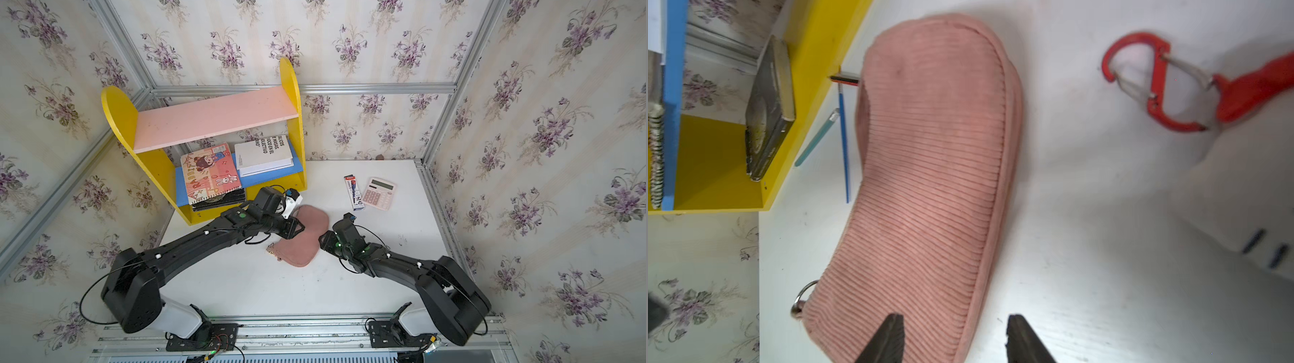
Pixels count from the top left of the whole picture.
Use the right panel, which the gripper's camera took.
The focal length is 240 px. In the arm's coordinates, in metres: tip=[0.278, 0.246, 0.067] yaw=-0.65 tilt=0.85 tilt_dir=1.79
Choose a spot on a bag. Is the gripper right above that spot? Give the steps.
Bag: at (930, 180)
Where the gripper would land: (1021, 285)
Offset right in the image ≈ -0.049 m
Offset up in the image ≈ 0.059 m
Image right, in the arm's axes = (cos(yaw), sin(yaw)) = (cos(-0.65), sin(-0.65)) = (0.796, -0.605)
Image up, in the arm's axes = (-sin(yaw), cos(yaw)) = (0.605, 0.796)
Move = offset right × image right + offset up × image up = -0.049 × (0.796, -0.605) + 0.059 × (0.605, 0.796) = (-0.003, 0.077) m
Goal = tip + move = (0.278, 0.246) + (-0.003, 0.077) = (0.275, 0.323) m
Distance to move = √((-0.003)² + 0.077²) = 0.077 m
Lined up (within 0.02 m)? 0.077 ≥ 0.02, so no
